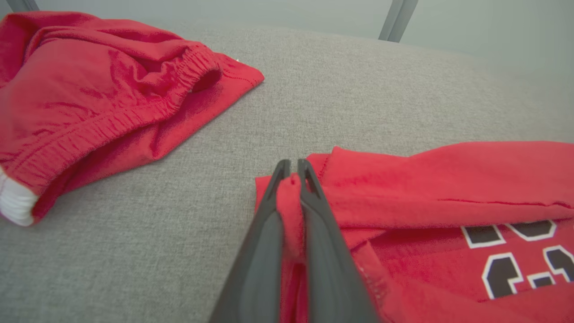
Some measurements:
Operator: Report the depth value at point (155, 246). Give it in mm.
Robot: 116 mm.
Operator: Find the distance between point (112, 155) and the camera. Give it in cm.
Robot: 13.0 cm.
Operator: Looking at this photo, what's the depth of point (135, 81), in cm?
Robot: 14.8 cm.
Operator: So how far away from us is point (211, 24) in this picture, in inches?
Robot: 12.2 in.
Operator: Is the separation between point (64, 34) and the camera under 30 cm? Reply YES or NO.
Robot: YES.
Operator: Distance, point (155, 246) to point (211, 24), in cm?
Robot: 31.0 cm.
